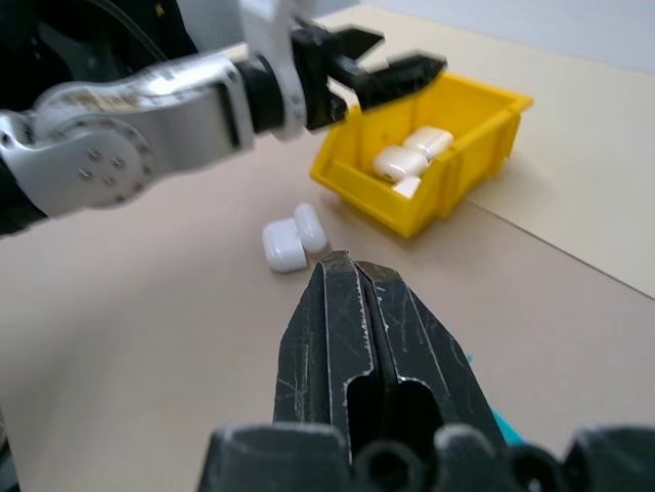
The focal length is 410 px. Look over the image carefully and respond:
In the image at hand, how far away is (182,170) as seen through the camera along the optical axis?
0.831ft

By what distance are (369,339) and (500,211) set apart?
1.108 feet

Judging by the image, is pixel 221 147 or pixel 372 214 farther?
pixel 372 214

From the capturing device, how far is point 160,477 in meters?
0.230

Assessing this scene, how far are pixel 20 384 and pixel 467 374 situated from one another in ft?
1.079

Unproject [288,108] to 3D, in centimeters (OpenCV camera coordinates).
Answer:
(-2.3, -9.0, 26.6)

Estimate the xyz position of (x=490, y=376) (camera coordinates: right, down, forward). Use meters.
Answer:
(0.108, 0.084, 0.257)

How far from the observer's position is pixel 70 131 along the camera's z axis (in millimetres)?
212

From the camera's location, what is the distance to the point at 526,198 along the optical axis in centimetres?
37.4

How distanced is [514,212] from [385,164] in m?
0.124

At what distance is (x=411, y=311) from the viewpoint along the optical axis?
0.071 m

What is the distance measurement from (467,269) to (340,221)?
0.380 feet

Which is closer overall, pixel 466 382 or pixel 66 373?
pixel 466 382

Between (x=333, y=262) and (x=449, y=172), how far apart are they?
10.25 inches

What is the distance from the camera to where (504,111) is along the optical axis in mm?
345

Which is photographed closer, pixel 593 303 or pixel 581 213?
pixel 593 303

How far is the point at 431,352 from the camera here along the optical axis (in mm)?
64

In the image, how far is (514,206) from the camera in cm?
36.6

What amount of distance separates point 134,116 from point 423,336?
21.2cm

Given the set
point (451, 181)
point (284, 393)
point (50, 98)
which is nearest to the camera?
point (284, 393)

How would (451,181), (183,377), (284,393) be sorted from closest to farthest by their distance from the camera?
(284,393)
(183,377)
(451,181)

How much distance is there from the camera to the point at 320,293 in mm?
72

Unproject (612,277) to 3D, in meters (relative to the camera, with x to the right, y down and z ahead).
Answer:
(0.220, 0.025, 0.304)
